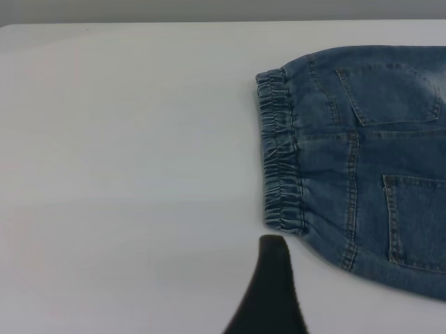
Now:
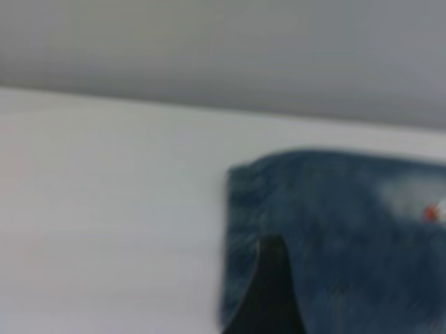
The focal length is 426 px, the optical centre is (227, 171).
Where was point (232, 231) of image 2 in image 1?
[266, 138]
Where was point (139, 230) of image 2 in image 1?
[170, 146]
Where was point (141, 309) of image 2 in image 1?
[181, 219]
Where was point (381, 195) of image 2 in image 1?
[426, 88]
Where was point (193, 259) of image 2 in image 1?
[228, 170]
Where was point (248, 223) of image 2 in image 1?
[282, 128]
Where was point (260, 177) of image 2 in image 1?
[292, 82]
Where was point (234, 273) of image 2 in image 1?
[271, 179]
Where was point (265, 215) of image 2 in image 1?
[299, 119]
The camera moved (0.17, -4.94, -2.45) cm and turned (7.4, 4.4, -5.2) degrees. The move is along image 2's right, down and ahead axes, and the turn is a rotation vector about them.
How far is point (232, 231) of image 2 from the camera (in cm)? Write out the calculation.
Same point in image 1: (266, 138)
Lens distortion: small
Corrected for the turn = (266, 138) rotated by (-7.4, -4.4, 5.2) degrees = (233, 195)
Parallax in y = 195 - 231 = -36 px
Pixels from centre = 195 - 171 = 24 px
Depth = (focal length × move down - pixels from centre × move ahead) / parallax = (426 × (-4.94) - 24 × (-2.45)) / (-36) = (-2104.44 - (-58.8)) / (-36) = -2045.64 / (-36) = 56.8 cm
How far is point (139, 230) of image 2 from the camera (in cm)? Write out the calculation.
Same point in image 1: (170, 146)
Lens distortion: small
Corrected for the turn = (170, 146) rotated by (-7.4, -4.4, 5.2) degrees = (136, 194)
Parallax in y = 194 - 230 = -36 px
Pixels from centre = 194 - 171 = 23 px
Depth = (focal length × move down - pixels from centre × move ahead) / parallax = (426 × (-4.94) - 23 × (-2.45)) / (-36) = (-2104.44 - (-56.35)) / (-36) = -2048.09 / (-36) = 56.9 cm
